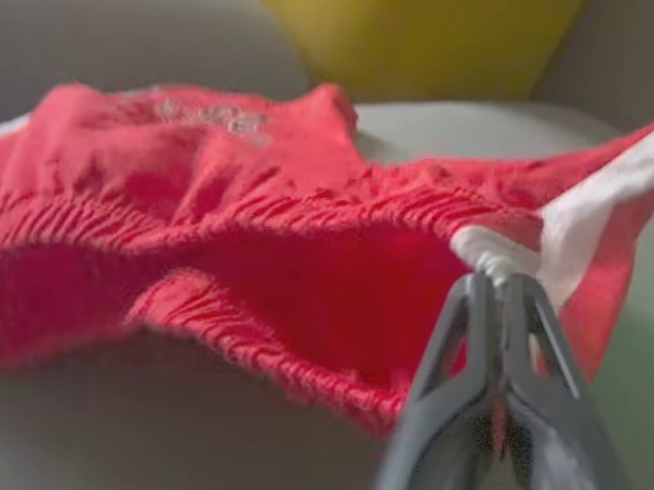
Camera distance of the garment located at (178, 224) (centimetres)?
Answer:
approximately 18.5 cm
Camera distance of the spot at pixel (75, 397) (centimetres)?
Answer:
approximately 21.1 cm
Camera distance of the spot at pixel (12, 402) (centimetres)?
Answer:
approximately 20.4 cm
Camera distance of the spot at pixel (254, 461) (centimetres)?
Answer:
approximately 21.0 cm
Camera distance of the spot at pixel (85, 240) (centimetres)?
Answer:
approximately 18.3 cm
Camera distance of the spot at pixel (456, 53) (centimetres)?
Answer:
approximately 69.2 cm
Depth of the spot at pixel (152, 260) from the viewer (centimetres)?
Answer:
approximately 18.7 cm
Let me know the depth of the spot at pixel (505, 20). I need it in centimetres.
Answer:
approximately 69.9 cm
